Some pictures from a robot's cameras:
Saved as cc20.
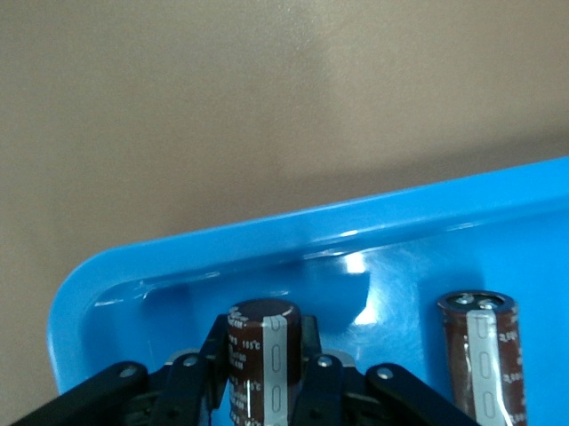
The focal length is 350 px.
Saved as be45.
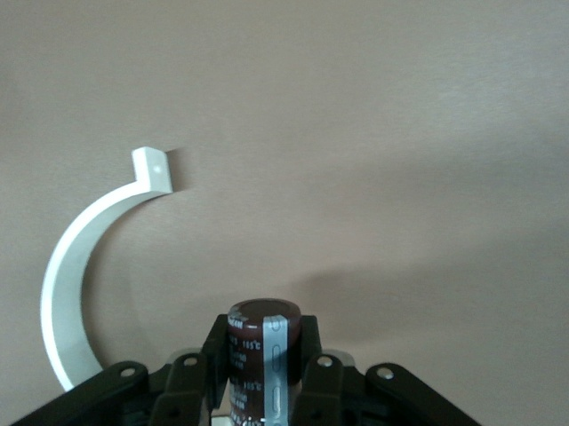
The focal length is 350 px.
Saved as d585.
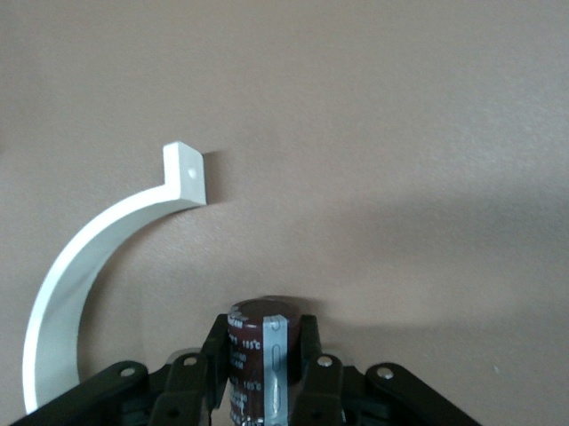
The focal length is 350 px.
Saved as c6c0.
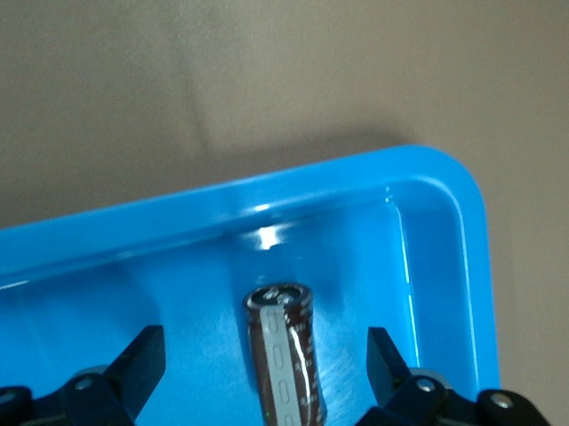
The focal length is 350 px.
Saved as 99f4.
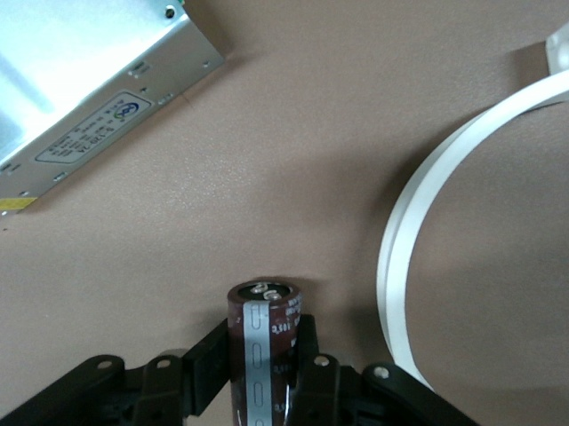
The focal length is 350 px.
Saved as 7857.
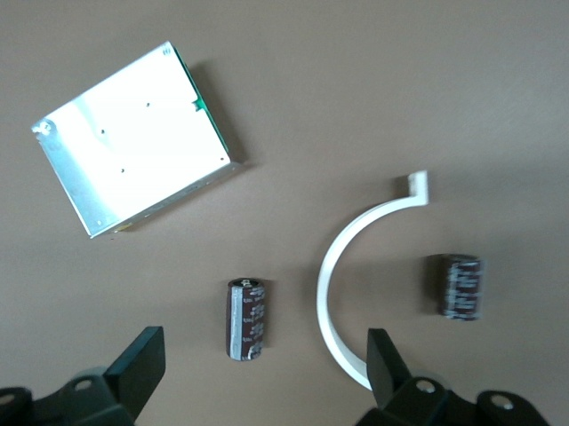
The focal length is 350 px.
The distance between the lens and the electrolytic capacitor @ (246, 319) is two hundred seventy-five millimetres.
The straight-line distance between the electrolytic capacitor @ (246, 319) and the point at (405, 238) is one hundred forty-five millimetres.
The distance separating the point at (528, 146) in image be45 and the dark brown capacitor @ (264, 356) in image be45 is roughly one hundred eighty-one millimetres.
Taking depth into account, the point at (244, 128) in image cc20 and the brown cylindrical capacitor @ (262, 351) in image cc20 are ninety-four millimetres apart.
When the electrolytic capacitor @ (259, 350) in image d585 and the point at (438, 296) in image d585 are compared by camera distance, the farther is the point at (438, 296) in image d585.
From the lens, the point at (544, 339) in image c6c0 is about two hundred nine millimetres away.
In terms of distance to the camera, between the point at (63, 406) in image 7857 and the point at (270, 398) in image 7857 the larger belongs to the point at (270, 398) in image 7857.
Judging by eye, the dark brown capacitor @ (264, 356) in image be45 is one hundred twenty-four millimetres from the camera.
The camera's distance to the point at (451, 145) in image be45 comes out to one hundred ninety-four millimetres.
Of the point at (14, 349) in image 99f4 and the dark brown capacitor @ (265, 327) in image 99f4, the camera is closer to the dark brown capacitor @ (265, 327) in image 99f4.
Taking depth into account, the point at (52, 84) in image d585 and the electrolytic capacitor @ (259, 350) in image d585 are one hundred seventy-four millimetres apart.
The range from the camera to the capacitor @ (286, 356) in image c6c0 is one hundred thirty-six millimetres.
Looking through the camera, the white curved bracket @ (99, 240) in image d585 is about one hundred fifty-four millimetres away.
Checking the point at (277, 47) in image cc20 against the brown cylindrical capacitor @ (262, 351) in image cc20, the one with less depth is the brown cylindrical capacitor @ (262, 351) in image cc20.
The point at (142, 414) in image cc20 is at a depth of one hundred six millimetres.
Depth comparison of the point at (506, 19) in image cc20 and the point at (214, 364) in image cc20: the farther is the point at (506, 19) in image cc20.
